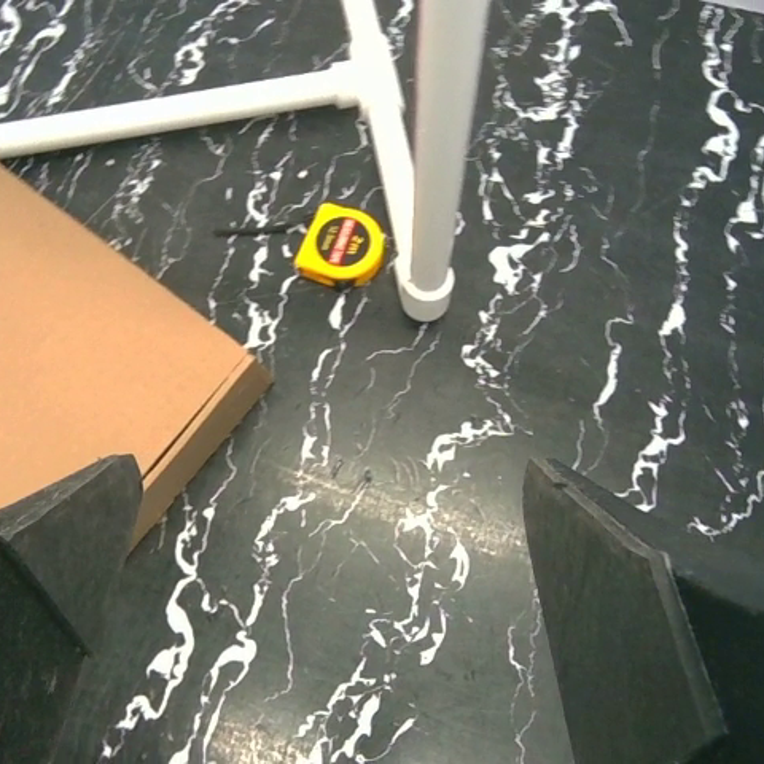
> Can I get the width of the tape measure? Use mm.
59 millimeters
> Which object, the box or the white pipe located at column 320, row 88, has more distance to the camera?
the white pipe
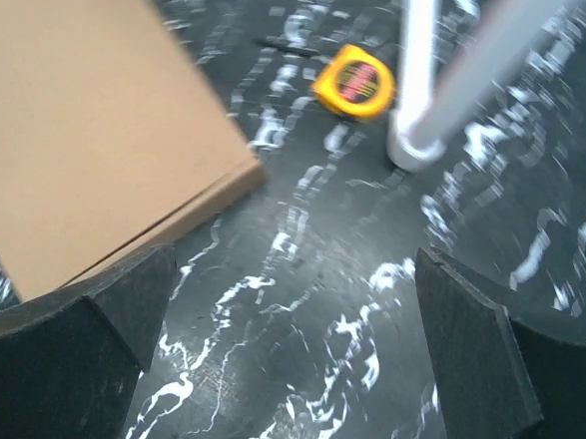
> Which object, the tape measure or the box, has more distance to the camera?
the tape measure
